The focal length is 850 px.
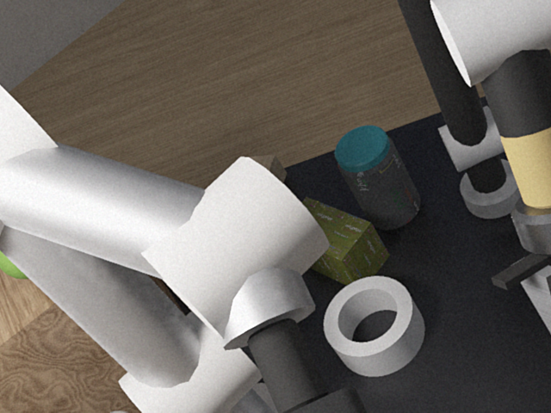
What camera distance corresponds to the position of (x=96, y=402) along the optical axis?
1.059 metres

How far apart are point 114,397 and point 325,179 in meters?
0.445

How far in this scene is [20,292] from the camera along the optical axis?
0.994 m

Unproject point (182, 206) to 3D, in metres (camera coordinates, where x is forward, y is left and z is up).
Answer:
(0.672, 0.074, 0.000)

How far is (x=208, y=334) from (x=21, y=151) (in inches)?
11.38

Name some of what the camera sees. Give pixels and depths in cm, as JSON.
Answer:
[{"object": "box", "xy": [347, 244], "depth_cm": 107.2}, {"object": "jar", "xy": [377, 177], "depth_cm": 107.7}]

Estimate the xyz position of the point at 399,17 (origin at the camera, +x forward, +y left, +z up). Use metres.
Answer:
(2.641, -0.383, 0.586)

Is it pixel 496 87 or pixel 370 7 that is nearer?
pixel 496 87

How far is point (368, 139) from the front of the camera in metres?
1.084

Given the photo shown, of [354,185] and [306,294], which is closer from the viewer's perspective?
[306,294]

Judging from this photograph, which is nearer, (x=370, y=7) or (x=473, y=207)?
(x=473, y=207)

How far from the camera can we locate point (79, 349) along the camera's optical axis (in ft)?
3.295

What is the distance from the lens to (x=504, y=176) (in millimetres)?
1074

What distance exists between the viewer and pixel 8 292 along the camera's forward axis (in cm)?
100.4

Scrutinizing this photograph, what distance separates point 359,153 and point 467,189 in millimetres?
149

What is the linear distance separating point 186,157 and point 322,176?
4.663ft

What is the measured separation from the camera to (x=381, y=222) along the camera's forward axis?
1.141 metres

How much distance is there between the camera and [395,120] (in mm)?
2350
